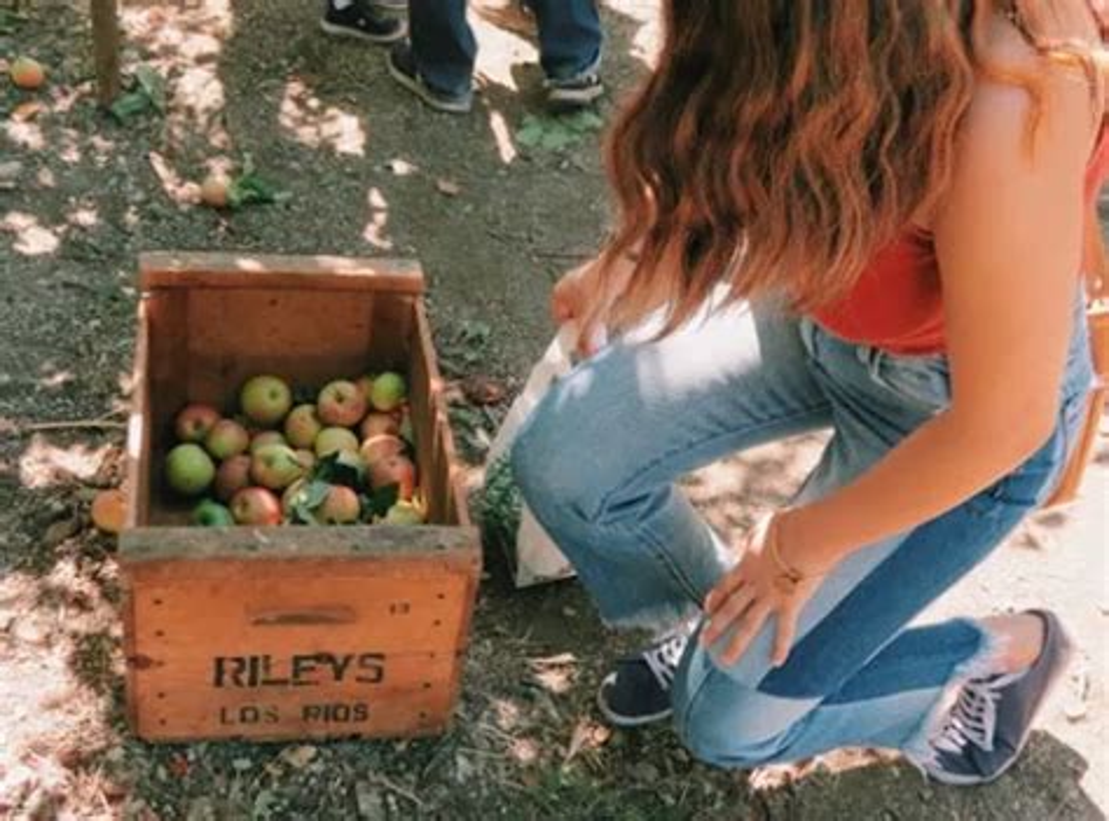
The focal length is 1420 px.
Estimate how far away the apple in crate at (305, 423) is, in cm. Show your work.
Opposite edges: (304, 403), (304, 448)
Physical size ~ 8.9 cm
Size in the image = 448 - 403 = 45 px
Depth = focal length * physical size / size in the image = 1420 * 8.9 / 45 = 280.8 cm
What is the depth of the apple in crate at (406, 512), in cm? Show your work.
Opposite edges: (385, 514), (423, 514)
Physical size ~ 6.9 cm
Size in the image = 423 - 385 = 38 px
Depth = focal length * physical size / size in the image = 1420 * 6.9 / 38 = 257.8 cm
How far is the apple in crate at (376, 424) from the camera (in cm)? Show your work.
Opposite edges: (358, 428), (399, 421)
Physical size ~ 8.0 cm
Size in the image = sqrt((399 - 358)**2 + (428 - 421)**2) = 42 px
Depth = focal length * physical size / size in the image = 1420 * 8.0 / 42 = 270.5 cm
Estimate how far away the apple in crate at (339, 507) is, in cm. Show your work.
Opposite edges: (318, 509), (361, 509)
Physical size ~ 7.8 cm
Size in the image = 361 - 318 = 43 px
Depth = focal length * physical size / size in the image = 1420 * 7.8 / 43 = 257.6 cm
